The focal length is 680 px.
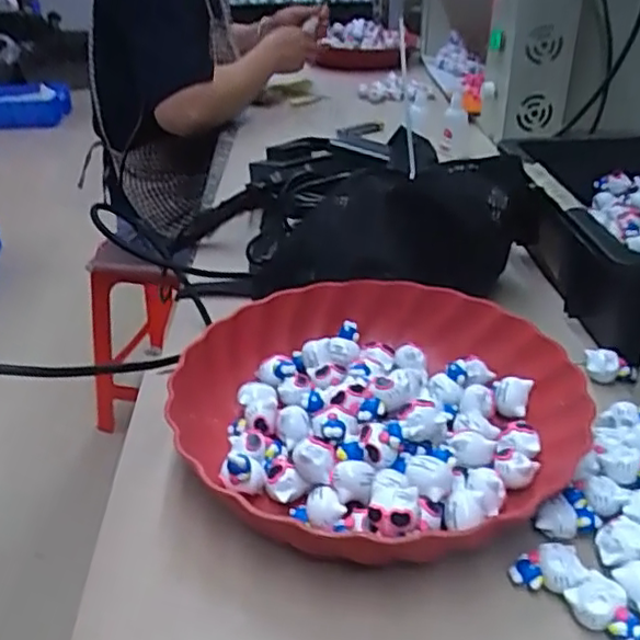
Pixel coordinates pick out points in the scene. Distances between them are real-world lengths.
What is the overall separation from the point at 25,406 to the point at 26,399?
19mm

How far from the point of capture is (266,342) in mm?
488

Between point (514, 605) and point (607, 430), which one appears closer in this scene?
point (514, 605)

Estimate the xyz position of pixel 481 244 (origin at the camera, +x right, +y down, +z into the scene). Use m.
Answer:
(0.150, -0.070, 0.632)

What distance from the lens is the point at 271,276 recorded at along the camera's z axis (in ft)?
2.061

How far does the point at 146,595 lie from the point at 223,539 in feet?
0.160

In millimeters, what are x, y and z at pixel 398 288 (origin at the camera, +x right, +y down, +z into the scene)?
(60, -24, 523)

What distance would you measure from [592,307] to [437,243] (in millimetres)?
147

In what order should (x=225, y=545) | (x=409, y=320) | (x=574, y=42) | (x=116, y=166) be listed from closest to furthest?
(x=225, y=545), (x=409, y=320), (x=574, y=42), (x=116, y=166)

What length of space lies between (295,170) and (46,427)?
1.344 metres

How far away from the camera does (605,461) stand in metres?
0.387

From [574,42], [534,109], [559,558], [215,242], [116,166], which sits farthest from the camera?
[116,166]

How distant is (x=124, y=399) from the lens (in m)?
1.596

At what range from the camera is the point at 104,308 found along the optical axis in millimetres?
1556

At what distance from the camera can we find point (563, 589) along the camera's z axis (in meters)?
0.326

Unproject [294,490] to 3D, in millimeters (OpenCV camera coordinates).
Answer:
(-14, 95, 382)

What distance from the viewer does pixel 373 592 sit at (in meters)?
0.344

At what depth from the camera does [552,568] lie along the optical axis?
331 mm

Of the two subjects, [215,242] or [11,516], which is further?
[11,516]

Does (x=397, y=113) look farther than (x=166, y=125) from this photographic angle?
Yes

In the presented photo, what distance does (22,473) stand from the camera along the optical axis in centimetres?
185.2

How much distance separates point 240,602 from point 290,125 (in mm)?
1027

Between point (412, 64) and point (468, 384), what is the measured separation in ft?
5.776
